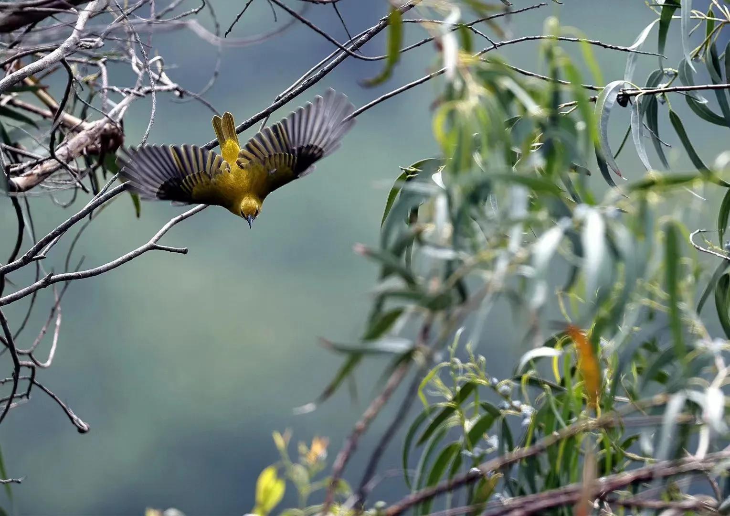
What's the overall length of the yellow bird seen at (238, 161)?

Looks like 0.36 m.

